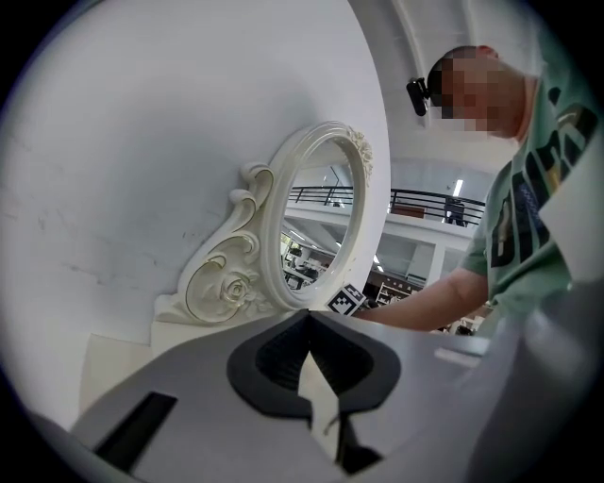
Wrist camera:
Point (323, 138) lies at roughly 0.329 metres from the camera.
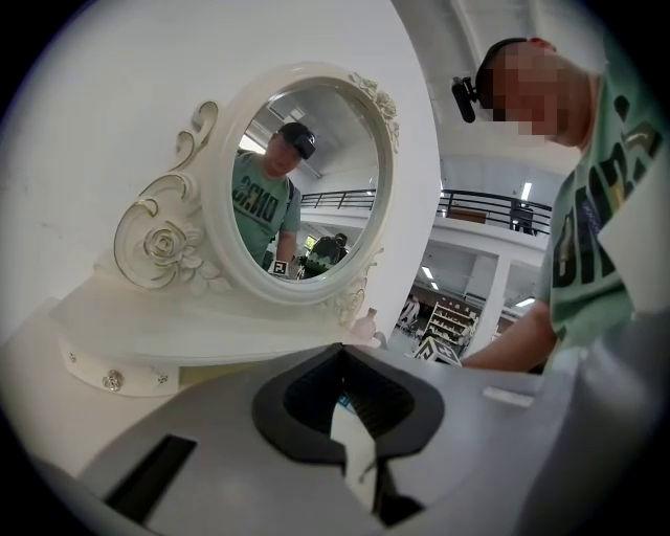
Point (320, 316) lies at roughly 0.465 metres from the camera.
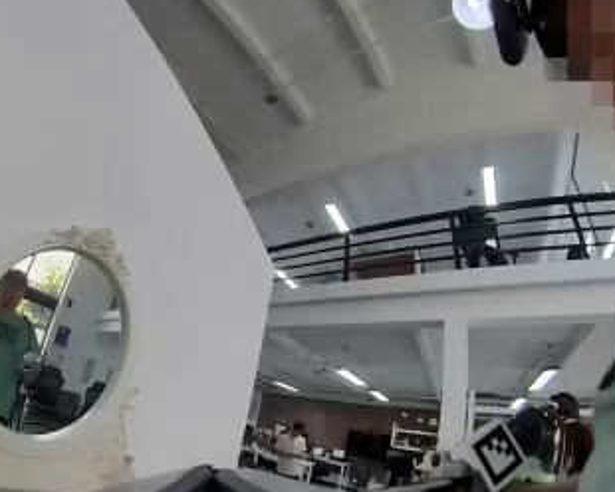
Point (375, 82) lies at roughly 5.509 metres from the camera.
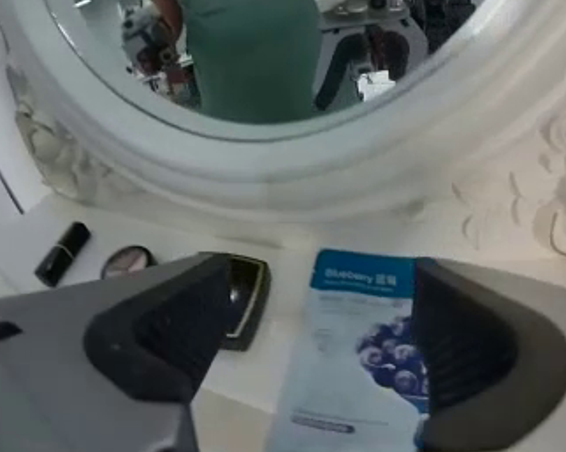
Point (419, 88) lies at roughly 0.116 metres from the camera.
